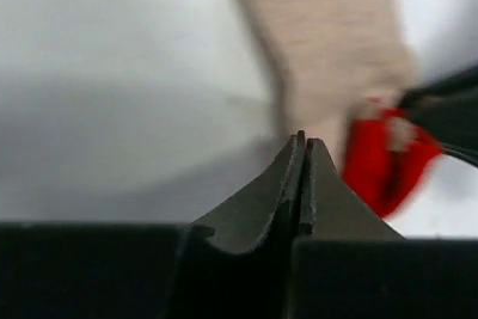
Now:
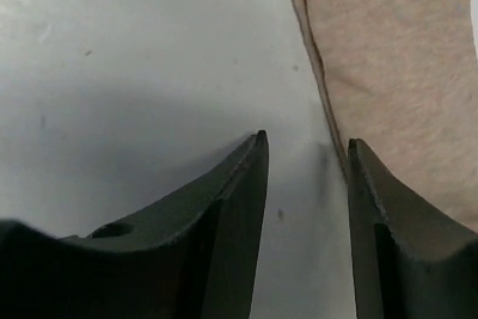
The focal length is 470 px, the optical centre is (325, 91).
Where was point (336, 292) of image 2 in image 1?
hidden
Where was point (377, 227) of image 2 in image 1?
on the gripper
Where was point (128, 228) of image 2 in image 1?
on the gripper
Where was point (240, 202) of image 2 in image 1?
on the gripper
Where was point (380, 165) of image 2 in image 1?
on the gripper
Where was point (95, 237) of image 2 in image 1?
on the gripper
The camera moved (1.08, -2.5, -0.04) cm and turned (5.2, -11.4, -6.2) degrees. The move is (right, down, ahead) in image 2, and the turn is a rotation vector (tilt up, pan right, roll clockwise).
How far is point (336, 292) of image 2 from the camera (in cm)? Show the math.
In image 1: hidden, so can't triangulate
Estimated depth ≈ 17.6 cm
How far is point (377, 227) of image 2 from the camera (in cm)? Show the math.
In image 1: it moves with the camera, so can't triangulate
Estimated depth ≈ 8.0 cm
